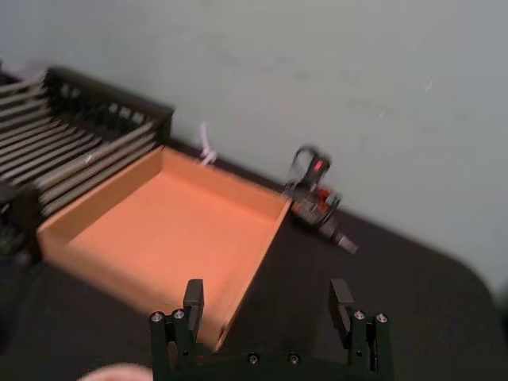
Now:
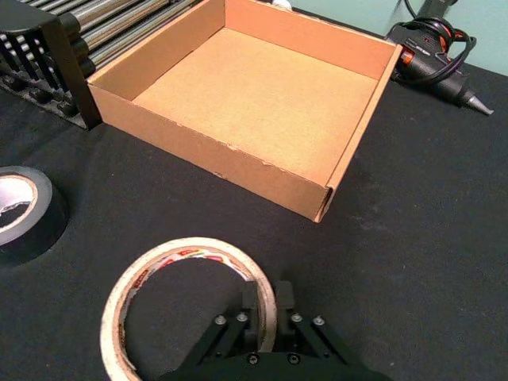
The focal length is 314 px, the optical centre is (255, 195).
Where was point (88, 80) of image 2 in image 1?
[39, 229]
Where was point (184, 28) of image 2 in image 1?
[126, 179]
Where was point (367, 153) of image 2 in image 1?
[263, 285]
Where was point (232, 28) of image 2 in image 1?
[167, 172]
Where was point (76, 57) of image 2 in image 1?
[32, 213]
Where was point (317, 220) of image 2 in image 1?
[218, 346]
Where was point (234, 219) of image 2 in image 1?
[150, 347]
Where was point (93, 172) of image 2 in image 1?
[28, 306]
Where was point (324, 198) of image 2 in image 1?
[219, 331]
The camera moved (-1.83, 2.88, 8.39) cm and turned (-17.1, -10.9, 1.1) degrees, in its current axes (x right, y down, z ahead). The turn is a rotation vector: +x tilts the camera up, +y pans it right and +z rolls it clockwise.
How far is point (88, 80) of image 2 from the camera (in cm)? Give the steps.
Match in image 1: (39, 229)
Lens distortion: small
With the camera's turn undone = (39, 229) rotated by (17.1, 10.9, -1.1) degrees = (116, 139)
Shift in y = 139 - 80 = 59 px
Pixels from centre = 139 - 195 = -56 px
Depth = (focal length · move down - pixels from centre · move ahead) / shift = (314 · 2.88 - (-56) · 8.39) / 59 = (904.32 - (-469.84)) / 59 = 1374.16 / 59 = 23.3 cm
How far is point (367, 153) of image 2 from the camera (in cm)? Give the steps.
Match in image 1: (263, 285)
Lens distortion: small
With the camera's turn undone = (263, 285) rotated by (17.1, 10.9, -1.1) degrees = (324, 189)
Shift in x = 324 - 367 = -43 px
Pixels from centre = 324 - 255 = 69 px
Depth = (focal length · move right - pixels from centre · move ahead) / shift = (314 · (-1.83) - 69 · 8.39) / (-43) = (-574.62 - 578.91) / (-43) = -1153.53 / (-43) = 26.8 cm
